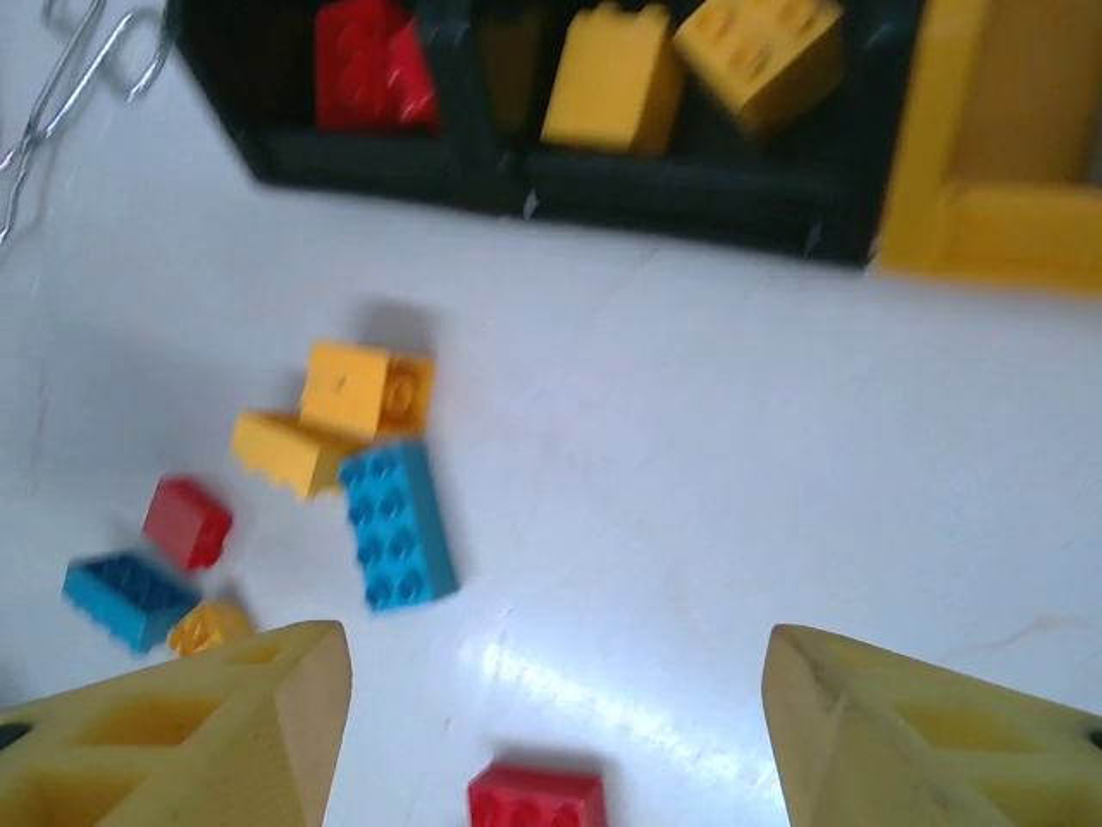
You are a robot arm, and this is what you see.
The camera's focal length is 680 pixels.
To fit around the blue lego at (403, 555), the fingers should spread 3.4 cm.
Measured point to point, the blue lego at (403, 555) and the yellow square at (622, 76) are 18.3 cm apart.
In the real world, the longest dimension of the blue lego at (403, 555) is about 6.0 cm.
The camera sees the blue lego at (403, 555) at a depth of 25.8 cm.
